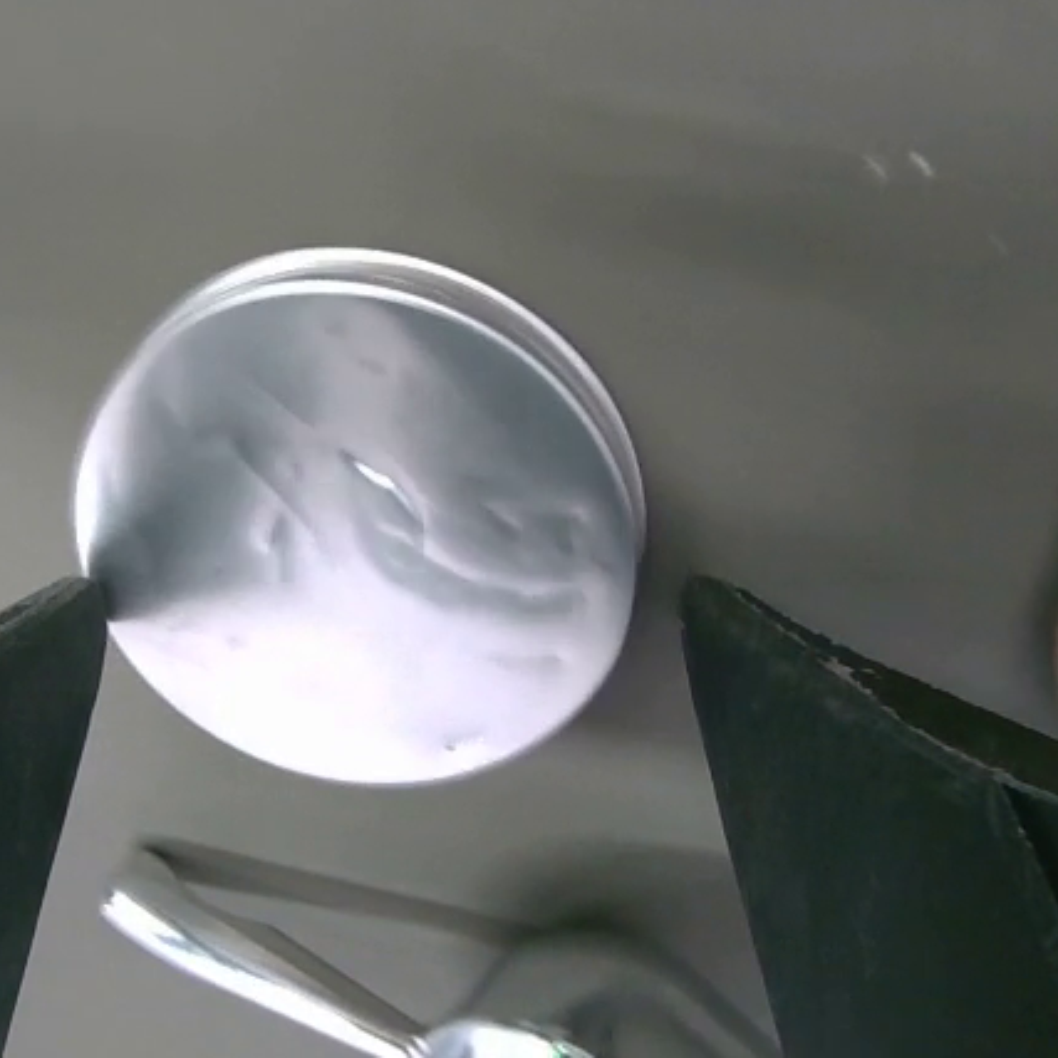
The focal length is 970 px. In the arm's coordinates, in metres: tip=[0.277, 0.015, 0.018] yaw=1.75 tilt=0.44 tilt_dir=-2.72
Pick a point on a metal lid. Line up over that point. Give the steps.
Metal lid: pixel (360, 501)
Going straight down, the gripper lands at: (389, 603)
Offset right in the image ≈ -0.005 m
Offset up in the image ≈ 0.018 m
Image right, in the arm's axes = (cos(yaw), sin(yaw)) = (cos(1.75), sin(1.75)) = (-0.178, 0.984)
Image up, in the arm's axes = (-sin(yaw), cos(yaw)) = (-0.984, -0.178)
Move = offset right * image right + offset up * image up = -0.005 * (-0.178, 0.984) + 0.018 * (-0.984, -0.178) = (-0.017, -0.008) m
Target = tip + move = (0.277, 0.015) + (-0.017, -0.008) = (0.260, 0.007) m
Distance to move = sqrt((-0.017)^2 + (-0.008)^2) = 0.019 m
Lined up to begin with (within 0.02 m)? 0.019 < 0.02, so yes
